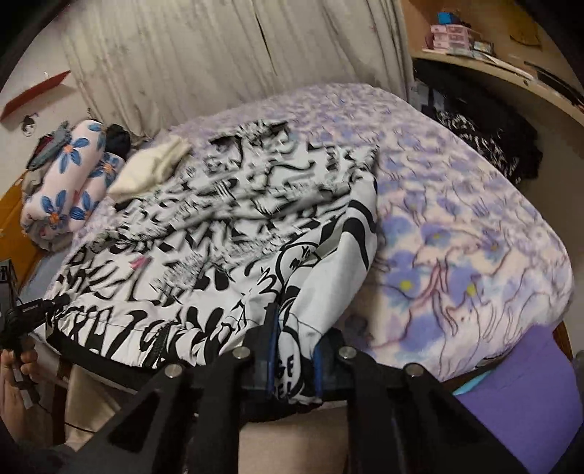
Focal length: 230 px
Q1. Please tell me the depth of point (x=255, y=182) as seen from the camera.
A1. Roughly 44.9 cm from the viewpoint.

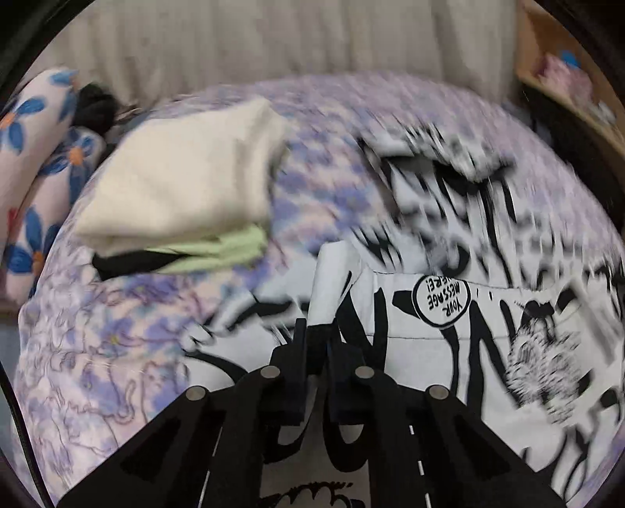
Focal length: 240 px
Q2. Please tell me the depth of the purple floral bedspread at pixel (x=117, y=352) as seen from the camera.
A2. Roughly 17.5 cm from the viewpoint.

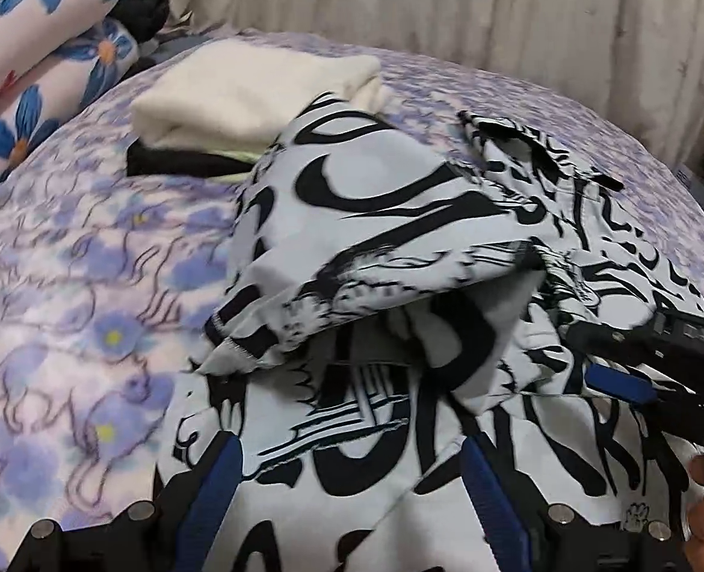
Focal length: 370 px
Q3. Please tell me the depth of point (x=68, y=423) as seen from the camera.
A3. Roughly 15.8 cm from the viewpoint.

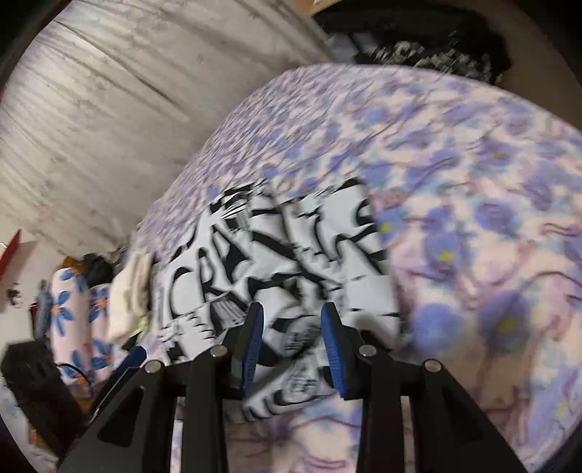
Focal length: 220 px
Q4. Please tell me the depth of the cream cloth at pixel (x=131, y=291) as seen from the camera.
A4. Roughly 54.6 cm from the viewpoint.

